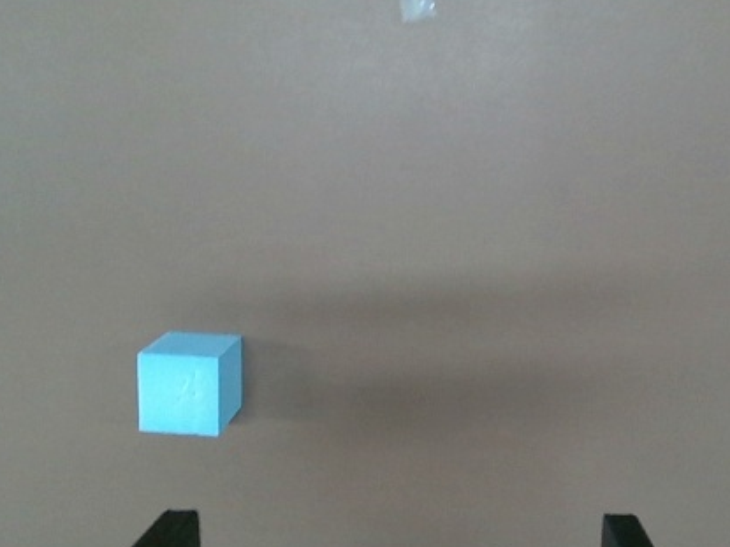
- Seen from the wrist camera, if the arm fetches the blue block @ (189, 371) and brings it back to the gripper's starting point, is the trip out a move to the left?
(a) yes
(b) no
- (a) yes
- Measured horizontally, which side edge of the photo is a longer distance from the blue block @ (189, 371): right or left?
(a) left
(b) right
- (b) right
